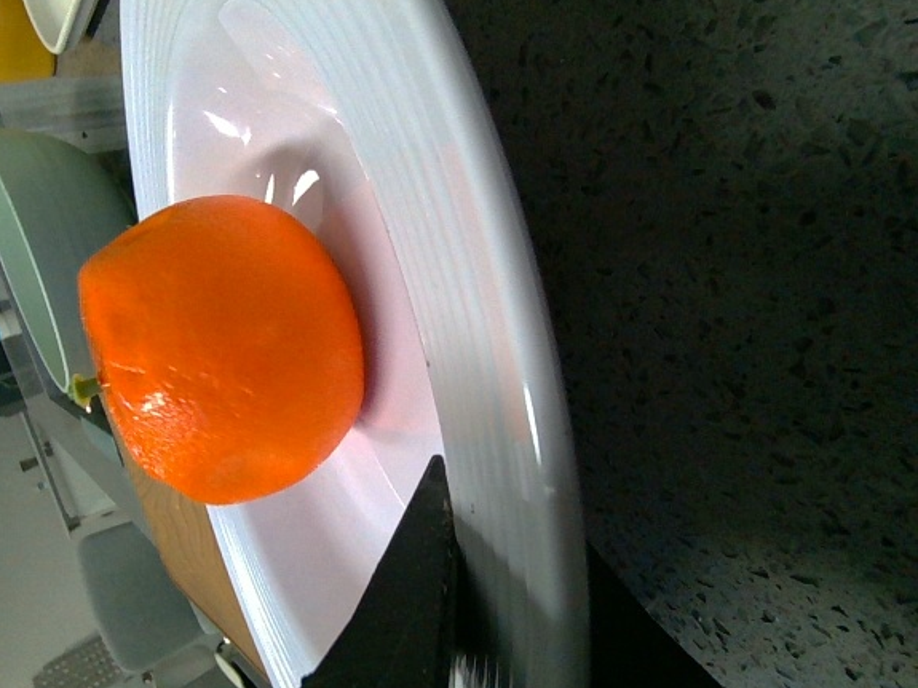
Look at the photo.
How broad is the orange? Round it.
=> About 2 inches across.
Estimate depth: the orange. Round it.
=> It's about 5 inches away.
